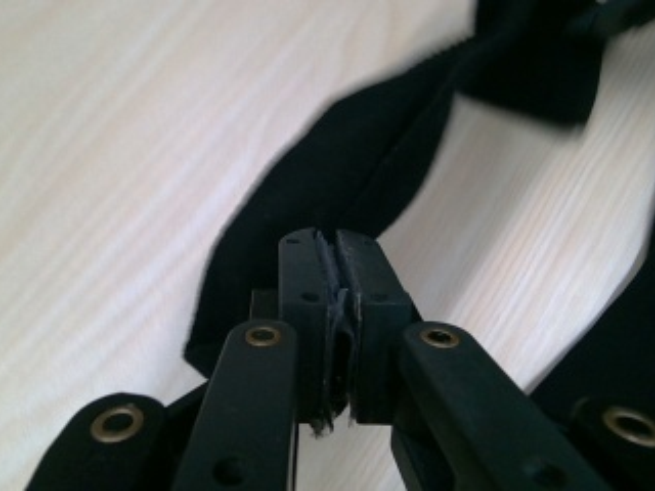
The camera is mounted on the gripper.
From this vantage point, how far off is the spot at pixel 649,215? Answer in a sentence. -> That's 20cm.
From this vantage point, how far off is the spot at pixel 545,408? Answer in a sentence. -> That's 16cm.
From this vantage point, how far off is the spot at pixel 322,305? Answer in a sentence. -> That's 8cm.
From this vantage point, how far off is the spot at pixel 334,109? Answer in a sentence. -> That's 21cm.
